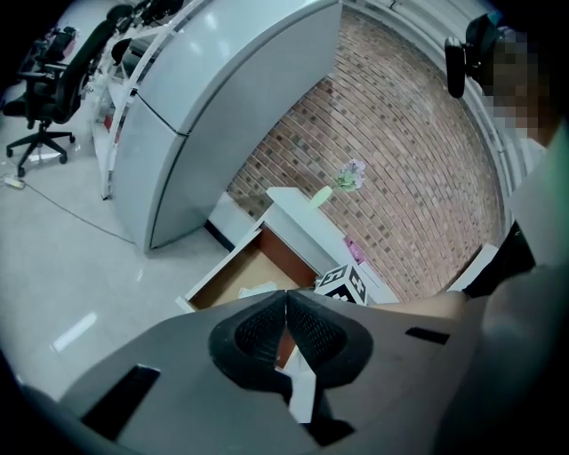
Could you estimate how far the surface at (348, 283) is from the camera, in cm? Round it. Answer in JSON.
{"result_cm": 19}
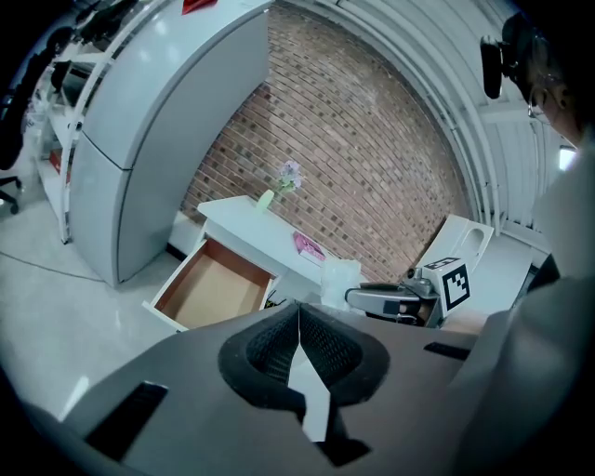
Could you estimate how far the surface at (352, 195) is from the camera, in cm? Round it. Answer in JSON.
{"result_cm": 110}
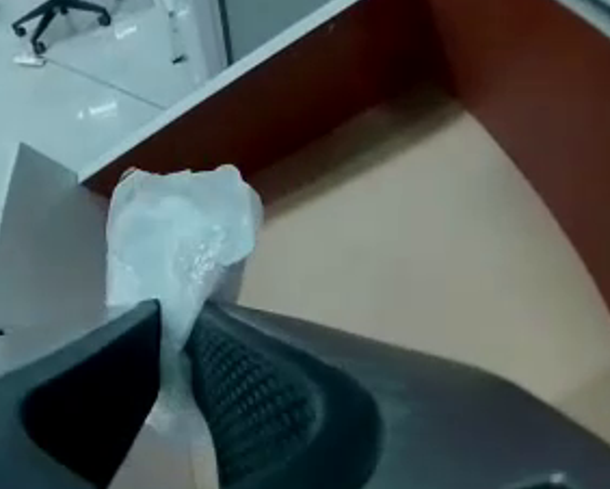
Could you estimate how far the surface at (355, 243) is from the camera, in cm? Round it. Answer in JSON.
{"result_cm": 31}
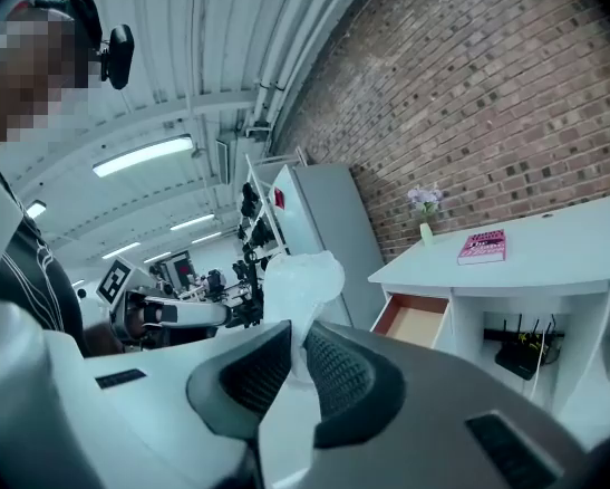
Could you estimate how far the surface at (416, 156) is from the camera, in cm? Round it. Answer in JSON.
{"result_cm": 96}
